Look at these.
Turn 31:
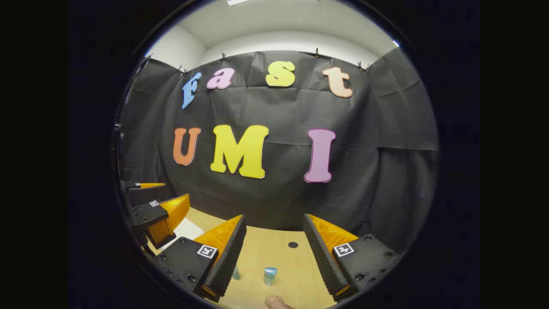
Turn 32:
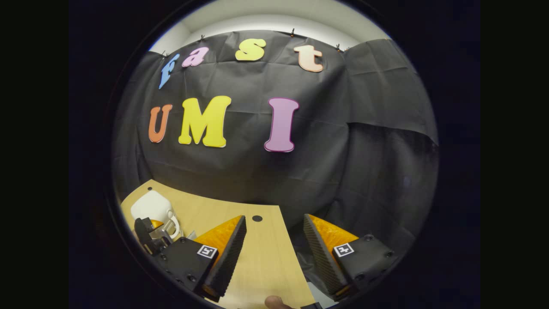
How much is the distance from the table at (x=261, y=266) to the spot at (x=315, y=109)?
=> approximately 90.9 centimetres
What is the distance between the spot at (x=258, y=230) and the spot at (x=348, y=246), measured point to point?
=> approximately 62.1 centimetres
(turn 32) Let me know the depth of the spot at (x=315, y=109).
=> approximately 72.6 centimetres
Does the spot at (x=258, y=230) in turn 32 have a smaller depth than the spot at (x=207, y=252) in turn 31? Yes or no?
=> no
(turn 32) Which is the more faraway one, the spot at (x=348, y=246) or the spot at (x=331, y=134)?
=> the spot at (x=331, y=134)
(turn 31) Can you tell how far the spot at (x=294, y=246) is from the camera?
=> approximately 64.4 centimetres
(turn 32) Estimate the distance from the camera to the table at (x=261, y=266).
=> approximately 38.6 centimetres
